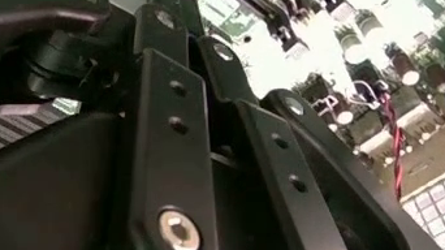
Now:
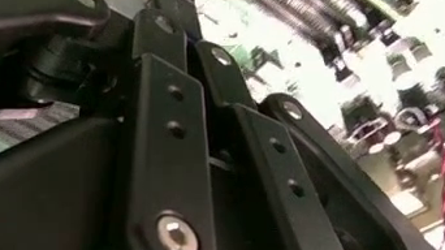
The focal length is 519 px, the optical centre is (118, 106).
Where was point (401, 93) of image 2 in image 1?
[350, 66]
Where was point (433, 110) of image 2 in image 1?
[384, 85]
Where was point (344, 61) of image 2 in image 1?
[291, 31]
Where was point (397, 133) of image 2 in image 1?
[349, 113]
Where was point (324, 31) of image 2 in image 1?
[271, 1]
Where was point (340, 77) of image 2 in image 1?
[286, 47]
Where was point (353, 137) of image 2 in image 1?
hidden
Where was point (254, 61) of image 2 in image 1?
hidden
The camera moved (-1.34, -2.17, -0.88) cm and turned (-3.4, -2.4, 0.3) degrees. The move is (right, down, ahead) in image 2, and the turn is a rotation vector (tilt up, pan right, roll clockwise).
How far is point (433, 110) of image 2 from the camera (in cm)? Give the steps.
Same point in image 1: (384, 85)
Lens distortion: too large to triangulate
Depth ≈ 20.3 cm
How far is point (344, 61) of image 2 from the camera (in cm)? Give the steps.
Same point in image 1: (291, 31)
Lens distortion: small
With the camera's turn undone = (291, 31) rotated by (3.4, 2.4, -0.3) degrees = (317, -3)
Parallax in y = -3 - 61 = -64 px
Pixels from centre = -3 - 106 = -109 px
Depth = (focal length · move down - pixels from centre · move ahead) / parallax = (519 · (-2.17) - (-109) · (-0.88)) / (-64) = (-1126.23 - 95.92) / (-64) = -1222.15 / (-64) = 19.1 cm
